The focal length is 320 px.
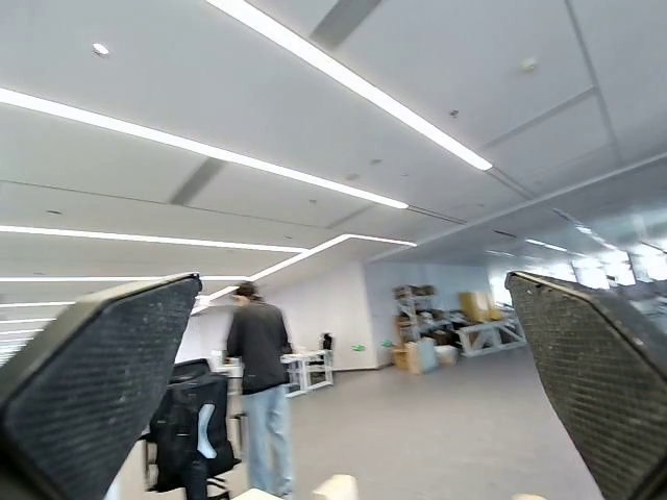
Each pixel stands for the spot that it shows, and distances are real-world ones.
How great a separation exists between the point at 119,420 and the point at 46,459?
1.7 centimetres

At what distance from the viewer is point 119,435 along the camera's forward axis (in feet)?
0.23

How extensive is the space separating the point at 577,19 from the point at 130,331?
2.87 metres

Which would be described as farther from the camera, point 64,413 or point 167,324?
point 167,324

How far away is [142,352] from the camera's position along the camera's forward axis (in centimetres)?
7.3

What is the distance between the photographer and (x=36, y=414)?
52 millimetres

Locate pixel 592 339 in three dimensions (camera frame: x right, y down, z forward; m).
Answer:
(0.048, 0.015, 0.061)

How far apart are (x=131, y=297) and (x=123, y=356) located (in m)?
0.01

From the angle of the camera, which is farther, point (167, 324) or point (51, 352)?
point (167, 324)

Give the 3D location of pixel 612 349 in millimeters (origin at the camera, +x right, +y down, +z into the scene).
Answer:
(48, 15, 57)

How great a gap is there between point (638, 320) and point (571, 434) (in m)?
0.03

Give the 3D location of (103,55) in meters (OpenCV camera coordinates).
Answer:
(-1.373, -1.178, 1.768)

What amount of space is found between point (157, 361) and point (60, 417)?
0.075ft

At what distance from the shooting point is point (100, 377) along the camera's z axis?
6.4 cm

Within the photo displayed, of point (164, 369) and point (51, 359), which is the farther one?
point (164, 369)

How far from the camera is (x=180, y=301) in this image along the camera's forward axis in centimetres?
8.6

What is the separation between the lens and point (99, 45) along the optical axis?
67.04 inches

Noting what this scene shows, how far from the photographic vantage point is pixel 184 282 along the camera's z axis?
89mm

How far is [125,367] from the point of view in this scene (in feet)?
0.23

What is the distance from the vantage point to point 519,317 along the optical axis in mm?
89
